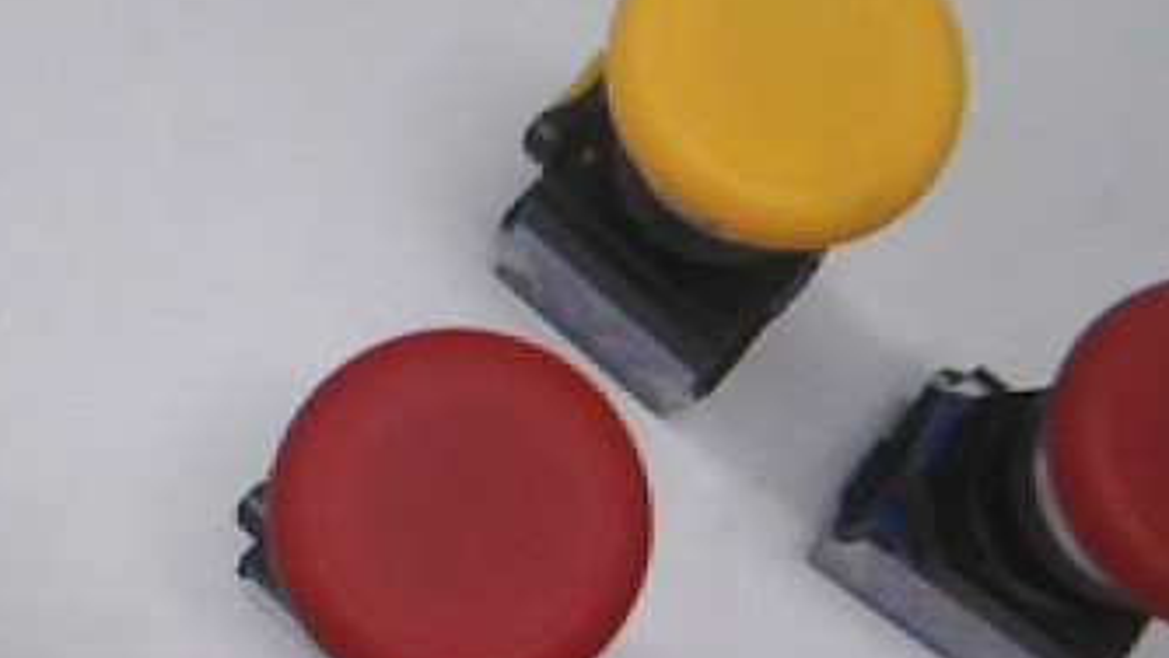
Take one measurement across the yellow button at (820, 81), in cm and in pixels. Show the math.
Actual size: about 3.7 cm
Edges: (610, 39), (960, 109)
Apparent size = sqrt((960 - 610)^2 + (109 - 39)^2) = 357 px
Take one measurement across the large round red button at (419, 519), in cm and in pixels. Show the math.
Actual size: about 3.8 cm
Edges: (267, 519), (649, 519)
Apparent size = 649 - 267 = 382 px
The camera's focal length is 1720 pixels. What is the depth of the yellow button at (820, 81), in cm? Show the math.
Distance from the camera = focal length * actual size / apparent size = 1720 * 3.7 / 357 = 17.8 cm
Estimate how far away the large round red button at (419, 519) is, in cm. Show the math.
Distance from the camera = focal length * actual size / apparent size = 1720 * 3.8 / 382 = 17.1 cm
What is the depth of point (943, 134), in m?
0.18
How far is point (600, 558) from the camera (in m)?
0.17
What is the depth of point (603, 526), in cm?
17.0
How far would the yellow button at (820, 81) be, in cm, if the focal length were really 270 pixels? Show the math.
Distance from the camera = focal length * actual size / apparent size = 270 * 3.7 / 357 = 2.8 cm
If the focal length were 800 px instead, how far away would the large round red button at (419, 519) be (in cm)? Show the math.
Distance from the camera = focal length * actual size / apparent size = 800 * 3.8 / 382 = 8.0 cm
